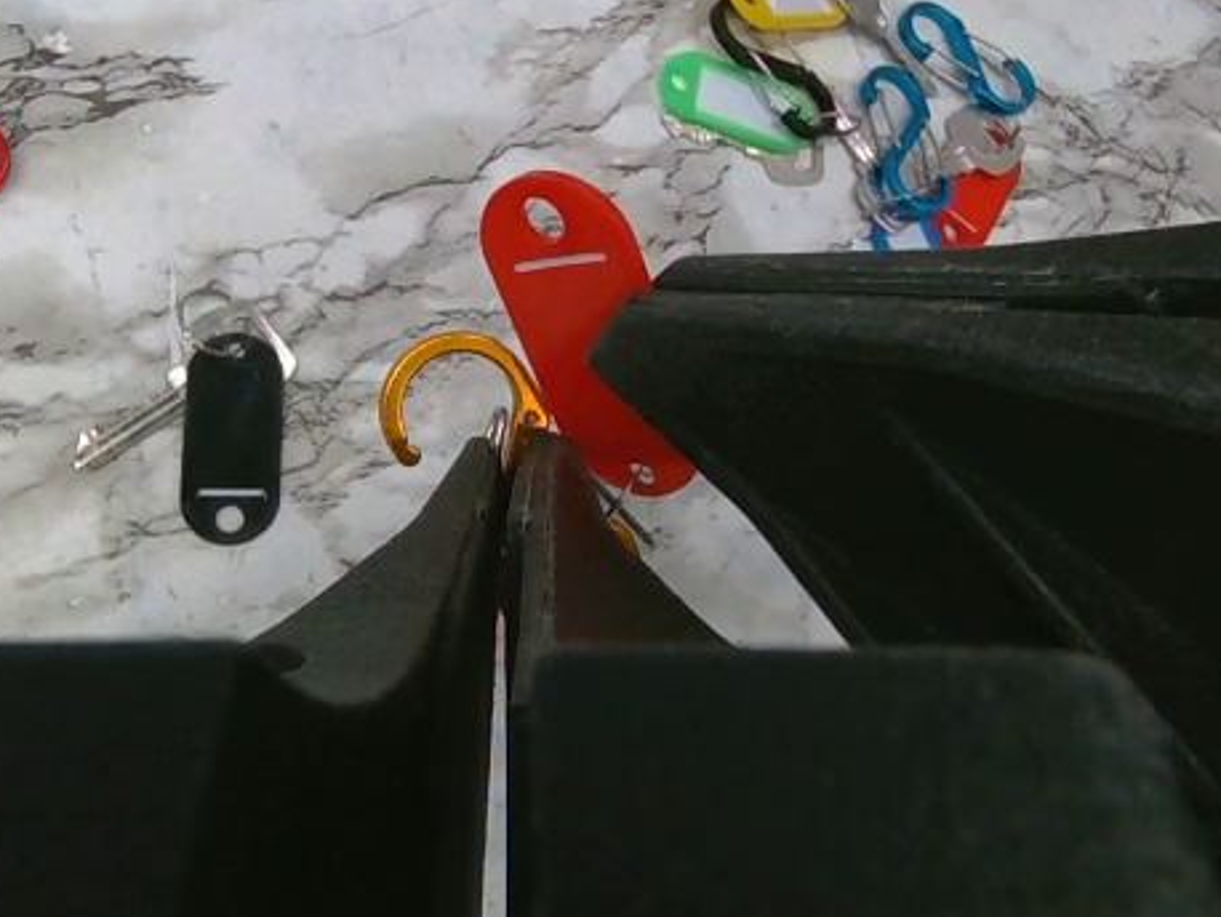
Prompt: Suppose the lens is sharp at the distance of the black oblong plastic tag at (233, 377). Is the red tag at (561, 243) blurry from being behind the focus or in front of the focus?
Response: in front of the focus

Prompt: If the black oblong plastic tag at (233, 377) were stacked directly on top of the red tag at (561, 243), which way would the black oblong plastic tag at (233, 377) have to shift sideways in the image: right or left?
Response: right

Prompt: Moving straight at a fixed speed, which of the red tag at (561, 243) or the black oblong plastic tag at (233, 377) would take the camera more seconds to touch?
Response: the black oblong plastic tag

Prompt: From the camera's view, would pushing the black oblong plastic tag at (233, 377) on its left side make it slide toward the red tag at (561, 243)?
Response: yes

